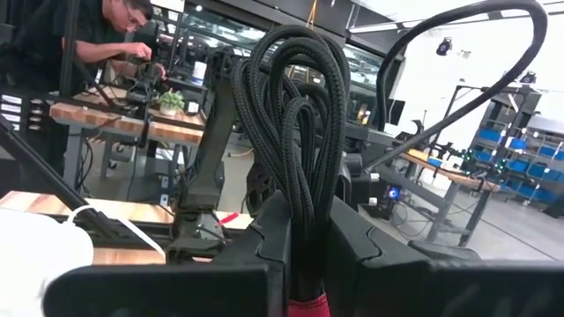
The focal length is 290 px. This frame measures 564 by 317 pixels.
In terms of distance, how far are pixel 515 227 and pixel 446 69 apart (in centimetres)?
261.4

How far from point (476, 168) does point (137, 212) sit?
371.0cm

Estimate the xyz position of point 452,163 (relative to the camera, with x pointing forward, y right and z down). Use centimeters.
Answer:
(366.5, 220.1, 7.5)

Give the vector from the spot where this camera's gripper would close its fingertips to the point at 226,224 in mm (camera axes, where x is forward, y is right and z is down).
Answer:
(593, -144, 144)

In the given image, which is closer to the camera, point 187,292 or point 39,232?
point 187,292

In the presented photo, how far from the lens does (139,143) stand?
1454 mm

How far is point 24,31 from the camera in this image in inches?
54.84

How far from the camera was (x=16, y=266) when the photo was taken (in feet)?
0.907

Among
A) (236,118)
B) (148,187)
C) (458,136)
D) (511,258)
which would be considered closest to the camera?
(236,118)

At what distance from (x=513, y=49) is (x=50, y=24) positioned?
5304 mm

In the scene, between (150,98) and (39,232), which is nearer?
(39,232)

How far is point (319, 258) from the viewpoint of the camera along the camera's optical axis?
90mm

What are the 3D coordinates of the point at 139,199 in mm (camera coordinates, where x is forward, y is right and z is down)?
(2105, -1038, 309)

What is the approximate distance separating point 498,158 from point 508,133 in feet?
2.652

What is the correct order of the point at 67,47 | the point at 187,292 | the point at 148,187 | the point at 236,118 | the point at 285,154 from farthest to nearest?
the point at 148,187 → the point at 67,47 → the point at 236,118 → the point at 285,154 → the point at 187,292

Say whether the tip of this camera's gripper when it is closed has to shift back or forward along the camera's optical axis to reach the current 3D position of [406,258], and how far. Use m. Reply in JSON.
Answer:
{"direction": "back", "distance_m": 0.051}

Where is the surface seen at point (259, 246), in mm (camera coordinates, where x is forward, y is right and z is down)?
(65, -5, 20)

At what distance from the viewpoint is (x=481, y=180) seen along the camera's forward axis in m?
3.027

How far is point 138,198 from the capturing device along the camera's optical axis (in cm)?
211.0

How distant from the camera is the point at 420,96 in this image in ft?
15.424

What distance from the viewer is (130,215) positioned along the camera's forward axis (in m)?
0.652

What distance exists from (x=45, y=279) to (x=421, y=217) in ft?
13.101

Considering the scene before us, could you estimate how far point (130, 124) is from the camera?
140.3 cm

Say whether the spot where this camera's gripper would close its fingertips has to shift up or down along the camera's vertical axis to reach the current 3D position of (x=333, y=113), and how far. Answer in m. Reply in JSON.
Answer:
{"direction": "up", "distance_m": 0.033}

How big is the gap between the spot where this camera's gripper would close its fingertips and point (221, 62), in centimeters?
37.6

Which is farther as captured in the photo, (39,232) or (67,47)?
(67,47)

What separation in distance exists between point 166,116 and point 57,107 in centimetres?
49.8
